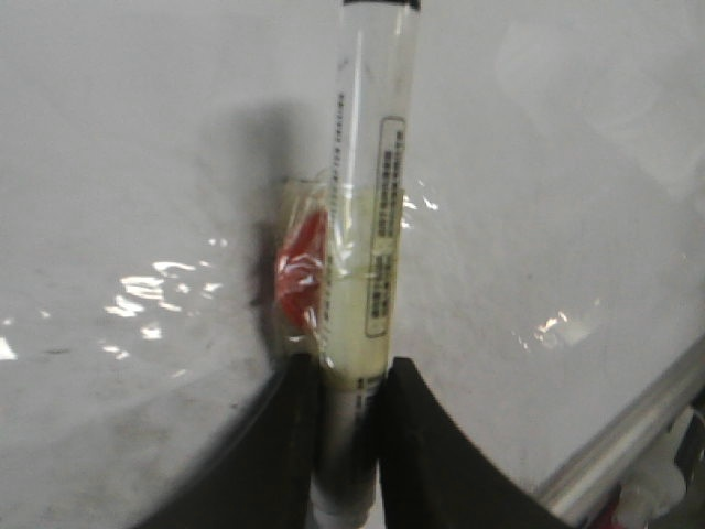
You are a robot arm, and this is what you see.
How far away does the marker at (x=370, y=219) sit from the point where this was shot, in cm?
Roughly 9.9 centimetres from the viewpoint.
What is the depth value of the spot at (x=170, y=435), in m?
Roughly 0.122 metres.
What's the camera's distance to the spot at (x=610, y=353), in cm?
The camera is 23.2 centimetres from the spot at (x=610, y=353).
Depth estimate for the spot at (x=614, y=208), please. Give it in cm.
Roughly 24.1 centimetres.
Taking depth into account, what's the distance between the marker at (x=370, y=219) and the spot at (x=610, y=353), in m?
Roughly 0.178 metres.
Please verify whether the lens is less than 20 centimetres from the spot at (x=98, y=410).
yes
